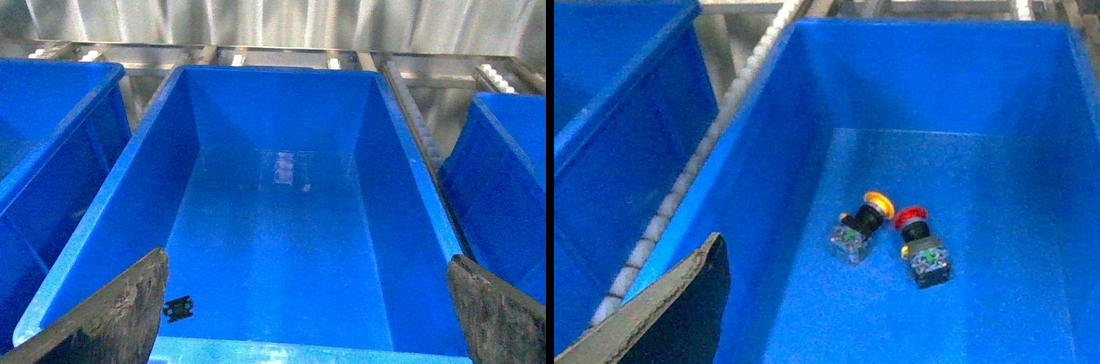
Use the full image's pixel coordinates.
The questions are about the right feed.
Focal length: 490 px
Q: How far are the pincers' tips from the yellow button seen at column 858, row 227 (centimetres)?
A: 42.6
